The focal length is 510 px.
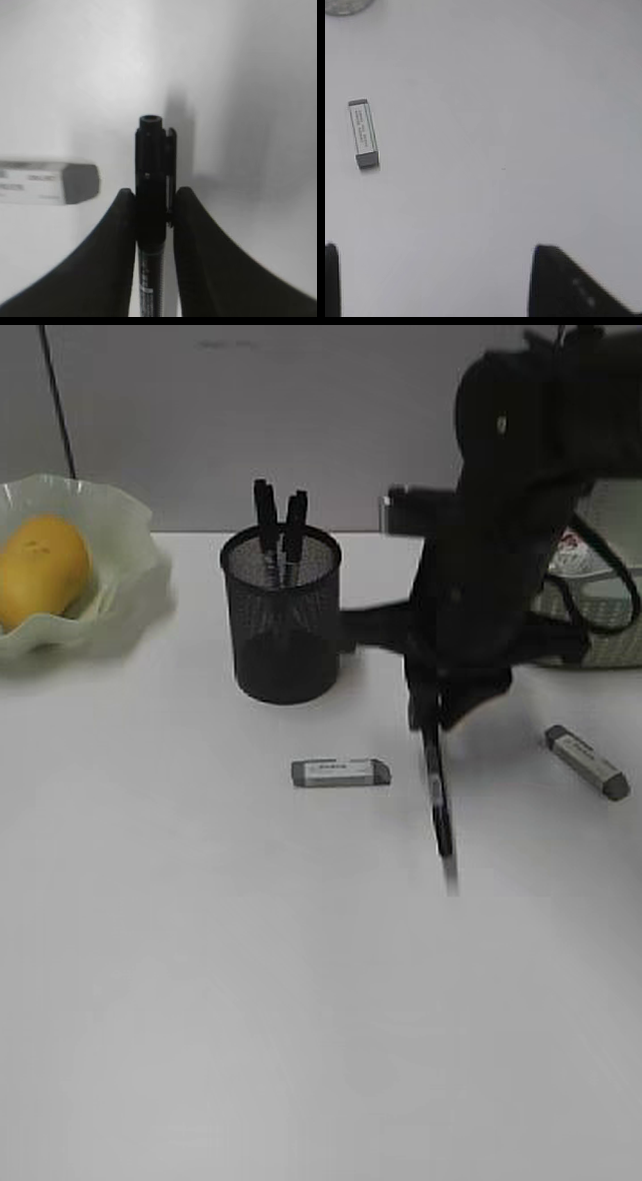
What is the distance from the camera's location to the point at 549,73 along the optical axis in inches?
16.53

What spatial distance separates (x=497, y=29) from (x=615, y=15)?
4.11 inches

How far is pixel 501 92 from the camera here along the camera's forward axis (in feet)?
1.329

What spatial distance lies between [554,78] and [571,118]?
0.131ft

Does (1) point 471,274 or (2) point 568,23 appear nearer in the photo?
(1) point 471,274

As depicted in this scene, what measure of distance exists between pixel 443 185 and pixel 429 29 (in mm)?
151

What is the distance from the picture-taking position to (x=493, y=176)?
36.5 cm

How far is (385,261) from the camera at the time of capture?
32.4 cm

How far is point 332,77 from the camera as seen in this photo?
0.399 m

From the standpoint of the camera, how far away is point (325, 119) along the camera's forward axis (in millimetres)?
377

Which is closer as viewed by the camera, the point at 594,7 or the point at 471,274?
the point at 471,274

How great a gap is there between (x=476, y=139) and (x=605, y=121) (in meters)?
0.099

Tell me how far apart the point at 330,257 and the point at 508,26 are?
0.366 metres

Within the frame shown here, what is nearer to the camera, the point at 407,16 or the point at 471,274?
the point at 471,274

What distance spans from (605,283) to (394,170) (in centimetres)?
15.6

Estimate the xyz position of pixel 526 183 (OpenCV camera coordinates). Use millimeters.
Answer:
(29, 17, 365)

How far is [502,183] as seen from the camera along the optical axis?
14.29 inches

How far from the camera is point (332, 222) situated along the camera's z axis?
1.096 feet

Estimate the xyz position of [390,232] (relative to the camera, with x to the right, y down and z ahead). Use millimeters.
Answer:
(-61, 49, 335)

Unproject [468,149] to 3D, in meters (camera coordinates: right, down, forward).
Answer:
(-0.011, -0.007, 0.375)

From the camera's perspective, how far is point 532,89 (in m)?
0.410
